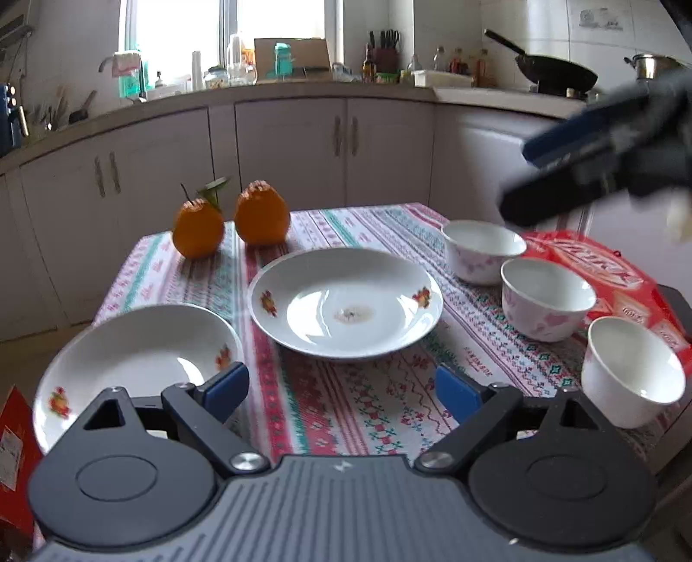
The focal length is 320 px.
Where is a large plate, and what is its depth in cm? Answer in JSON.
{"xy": [332, 303], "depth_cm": 33.4}
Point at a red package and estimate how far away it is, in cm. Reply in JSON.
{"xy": [616, 299], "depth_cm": 36.1}
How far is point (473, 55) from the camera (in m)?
1.17
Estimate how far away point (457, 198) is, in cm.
111.9
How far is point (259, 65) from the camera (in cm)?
111.2
